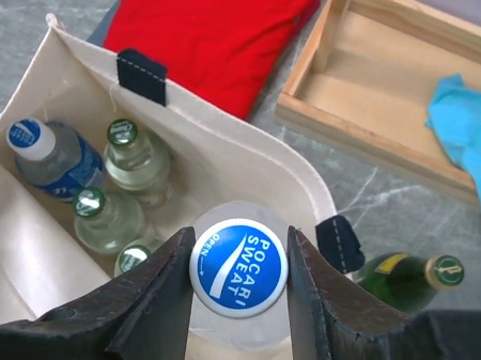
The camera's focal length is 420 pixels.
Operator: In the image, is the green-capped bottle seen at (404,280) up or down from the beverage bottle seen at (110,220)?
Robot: Down
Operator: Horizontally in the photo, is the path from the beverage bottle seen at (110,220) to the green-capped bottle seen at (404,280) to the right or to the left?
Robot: Right
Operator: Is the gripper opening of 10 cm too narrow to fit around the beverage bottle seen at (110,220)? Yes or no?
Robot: No
